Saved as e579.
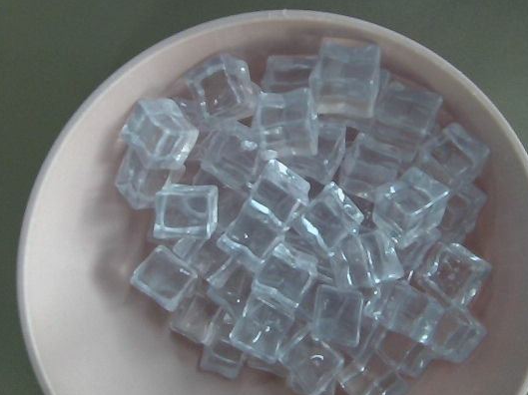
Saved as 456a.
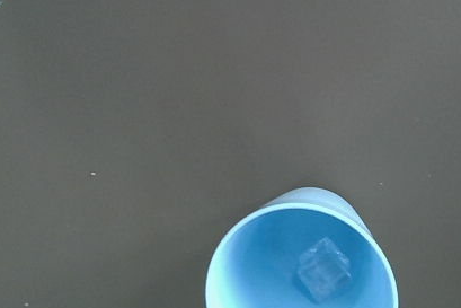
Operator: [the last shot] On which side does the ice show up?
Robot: right
